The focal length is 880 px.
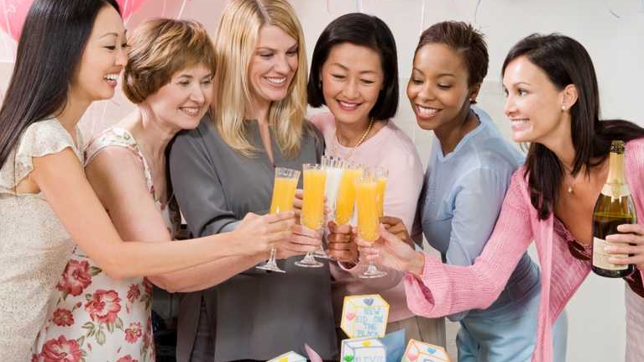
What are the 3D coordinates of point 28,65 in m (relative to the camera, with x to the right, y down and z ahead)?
(-0.67, -0.26, 2.06)

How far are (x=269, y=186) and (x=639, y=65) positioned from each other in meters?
1.89

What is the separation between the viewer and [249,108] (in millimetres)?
2483

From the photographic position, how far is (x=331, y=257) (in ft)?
7.59

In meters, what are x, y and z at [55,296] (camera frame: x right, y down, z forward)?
(-0.65, 0.28, 2.19)

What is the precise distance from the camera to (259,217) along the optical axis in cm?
206

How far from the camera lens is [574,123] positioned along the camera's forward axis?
89.5 inches

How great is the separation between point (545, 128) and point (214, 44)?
0.95 meters

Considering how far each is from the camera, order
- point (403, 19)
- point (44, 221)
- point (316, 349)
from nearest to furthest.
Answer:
point (44, 221) < point (316, 349) < point (403, 19)

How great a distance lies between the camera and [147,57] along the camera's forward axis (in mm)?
2316

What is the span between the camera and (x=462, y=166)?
252 cm

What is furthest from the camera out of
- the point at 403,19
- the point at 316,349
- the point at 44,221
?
the point at 403,19

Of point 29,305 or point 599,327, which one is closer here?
point 29,305

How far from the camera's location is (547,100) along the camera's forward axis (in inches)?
88.5

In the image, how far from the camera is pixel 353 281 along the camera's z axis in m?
2.58

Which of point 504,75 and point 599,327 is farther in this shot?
point 599,327

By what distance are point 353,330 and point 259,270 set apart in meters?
0.56

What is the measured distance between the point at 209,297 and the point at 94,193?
587 mm

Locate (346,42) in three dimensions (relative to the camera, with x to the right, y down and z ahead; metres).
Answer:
(0.07, -0.39, 2.51)

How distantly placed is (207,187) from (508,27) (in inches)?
64.4

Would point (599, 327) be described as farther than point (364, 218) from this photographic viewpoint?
Yes

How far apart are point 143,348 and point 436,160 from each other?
1014 millimetres

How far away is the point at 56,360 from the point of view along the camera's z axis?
2.17 metres
